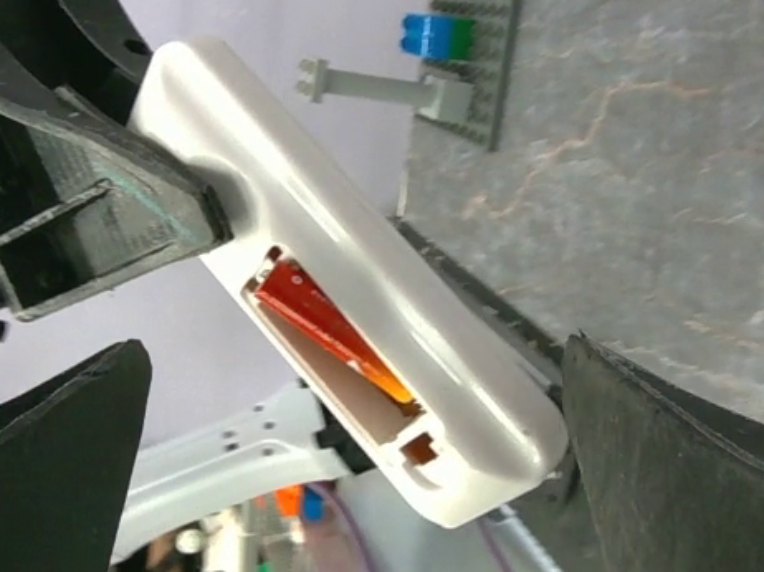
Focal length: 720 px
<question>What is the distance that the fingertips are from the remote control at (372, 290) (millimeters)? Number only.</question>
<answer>15</answer>
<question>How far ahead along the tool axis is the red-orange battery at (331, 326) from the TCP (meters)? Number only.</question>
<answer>0.011</answer>
